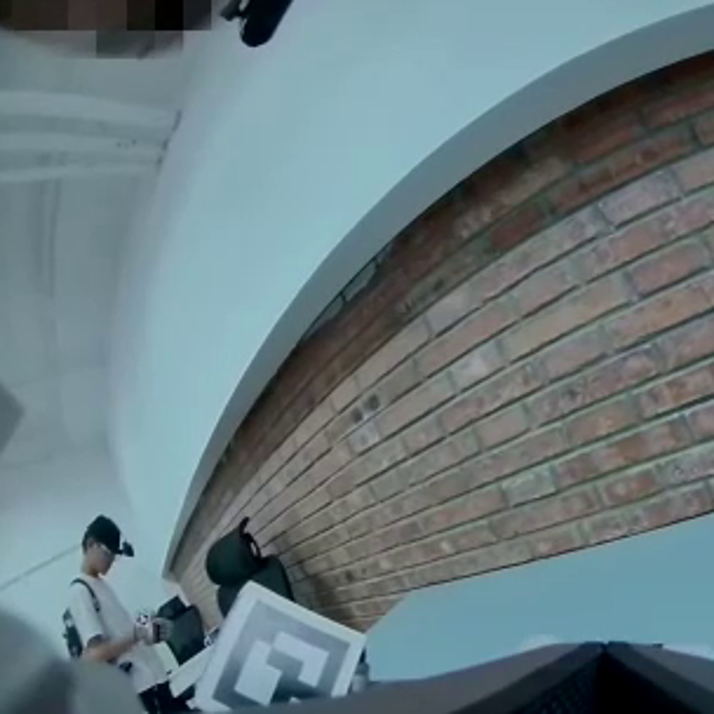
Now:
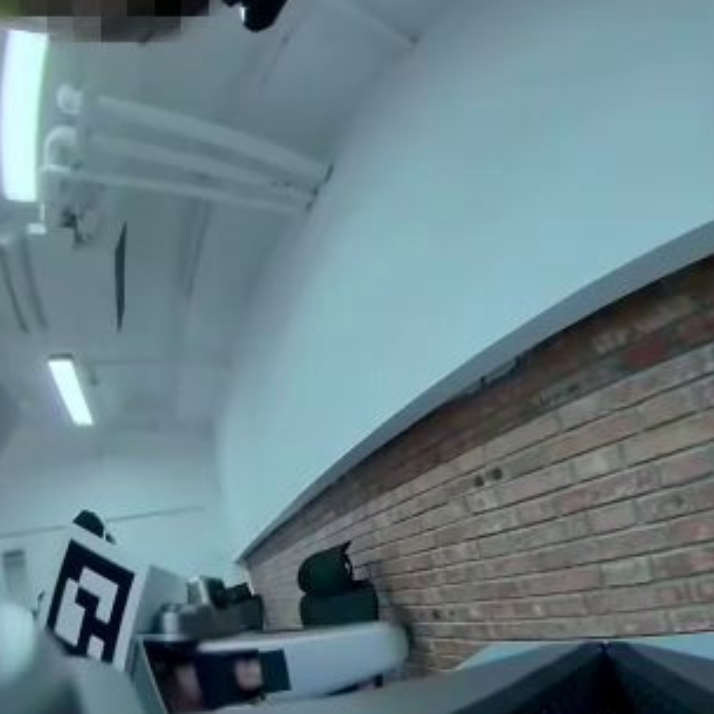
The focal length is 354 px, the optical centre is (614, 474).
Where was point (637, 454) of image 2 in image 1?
[518, 347]
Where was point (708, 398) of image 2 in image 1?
[590, 268]
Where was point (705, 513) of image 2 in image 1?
[603, 403]
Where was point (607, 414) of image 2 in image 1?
[479, 307]
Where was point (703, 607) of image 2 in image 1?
[617, 510]
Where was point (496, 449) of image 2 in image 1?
[368, 374]
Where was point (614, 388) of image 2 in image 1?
[483, 275]
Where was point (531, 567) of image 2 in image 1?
[429, 500]
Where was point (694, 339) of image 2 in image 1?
[568, 204]
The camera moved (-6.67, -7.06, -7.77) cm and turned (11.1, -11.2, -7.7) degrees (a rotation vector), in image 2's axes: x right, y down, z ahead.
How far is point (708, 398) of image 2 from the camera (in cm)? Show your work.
Same point in image 1: (590, 268)
Lens distortion: too large to triangulate
Depth: about 61.5 cm
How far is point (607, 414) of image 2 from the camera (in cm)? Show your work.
Same point in image 1: (479, 307)
Lens distortion: too large to triangulate
Depth: about 70.8 cm
